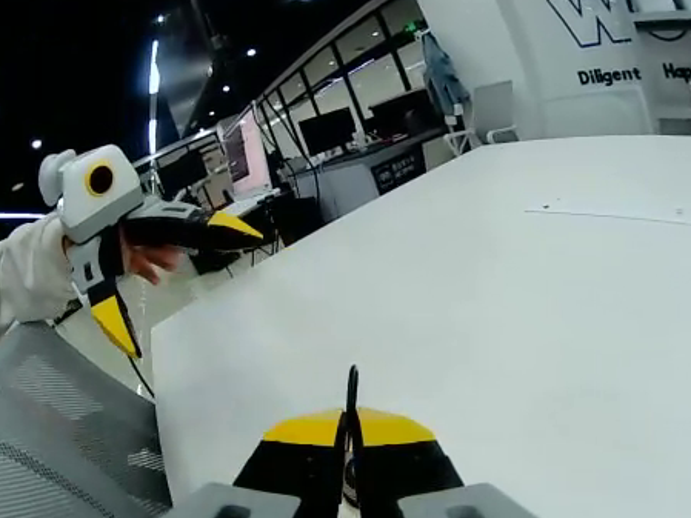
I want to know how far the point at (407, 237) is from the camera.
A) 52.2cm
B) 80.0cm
A
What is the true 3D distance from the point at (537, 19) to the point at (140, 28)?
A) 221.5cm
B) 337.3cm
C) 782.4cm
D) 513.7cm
B
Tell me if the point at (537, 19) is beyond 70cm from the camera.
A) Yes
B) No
A
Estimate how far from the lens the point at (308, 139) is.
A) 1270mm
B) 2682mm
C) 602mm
B
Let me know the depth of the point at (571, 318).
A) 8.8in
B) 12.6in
A
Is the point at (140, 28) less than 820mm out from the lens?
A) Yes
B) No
B
